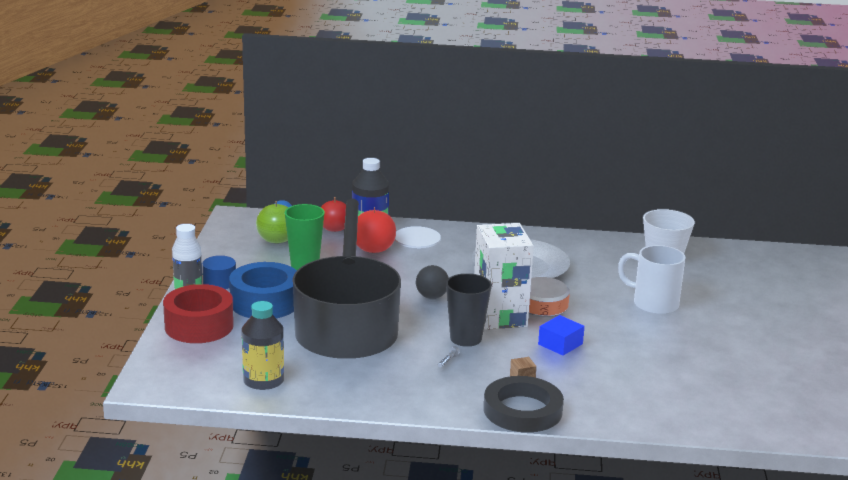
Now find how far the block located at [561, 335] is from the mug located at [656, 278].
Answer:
Roughly 22 cm.
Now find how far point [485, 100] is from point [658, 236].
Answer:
Roughly 57 cm.
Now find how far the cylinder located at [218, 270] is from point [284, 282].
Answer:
Roughly 13 cm.
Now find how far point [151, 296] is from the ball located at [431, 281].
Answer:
Roughly 157 cm.
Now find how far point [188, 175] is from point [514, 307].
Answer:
Roughly 242 cm.
